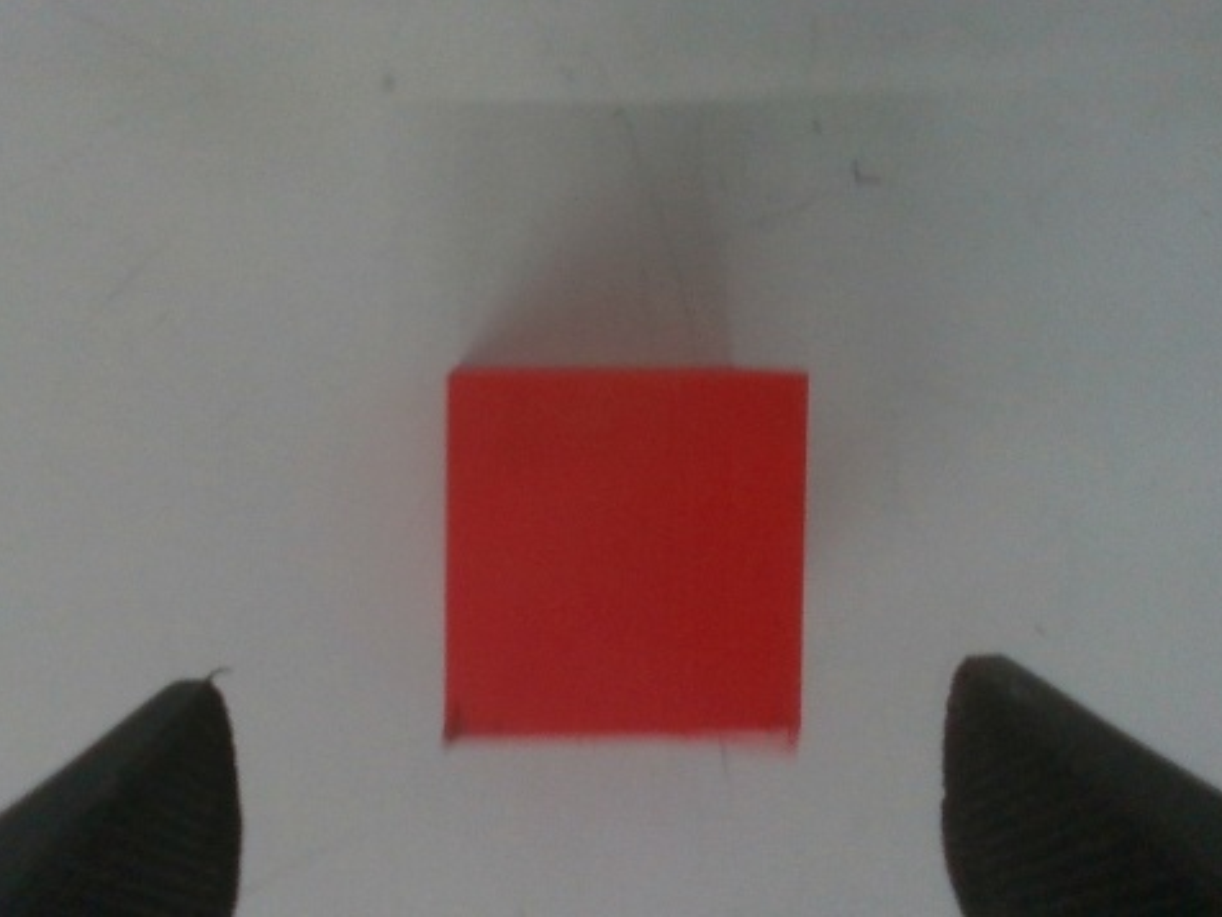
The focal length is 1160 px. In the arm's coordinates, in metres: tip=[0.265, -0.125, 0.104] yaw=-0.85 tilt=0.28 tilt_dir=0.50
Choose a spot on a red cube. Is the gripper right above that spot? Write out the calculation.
Red cube: pixel (625, 558)
Going straight down, the gripper lands at: (579, 650)
Gap right in the image ≈ 0.006 m
Gap up in the image ≈ 0.012 m
Image right, in the arm's axes = (cos(yaw), sin(yaw)) = (cos(-0.85), sin(-0.85)) = (0.660, -0.751)
Image up, in the arm's axes = (-sin(yaw), cos(yaw)) = (0.751, 0.660)
Move = gap right × image right + gap up × image up = 0.006 × (0.660, -0.751) + 0.012 × (0.751, 0.660) = (0.013, 0.003) m
Goal = tip + move = (0.265, -0.125) + (0.013, 0.003) = (0.278, -0.122) m
Length of the move = √(0.013² + 0.003²) = 0.013 m
Lined up (within 0.02 m)? 0.013 < 0.02, so yes
